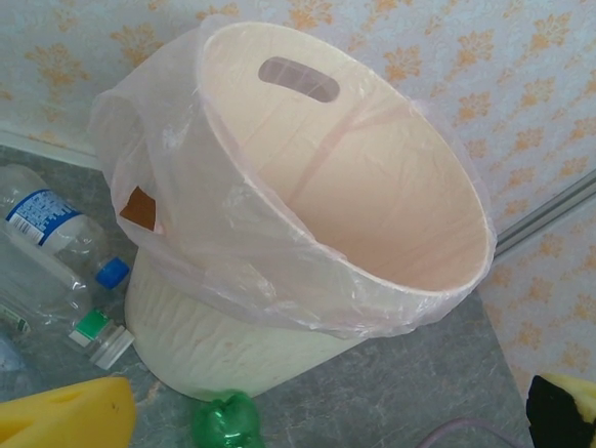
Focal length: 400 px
If the blue cap at (x=115, y=271) were nudged away from the picture's centre line, which way would it travel, left or right?
1: right 2: left
Answer: 2
Suppose each object is pasted where the other one was. Is the green bottle at (x=226, y=424) now to the right or left of the blue cap at (x=115, y=271)?
1: left 2: right
Answer: 1
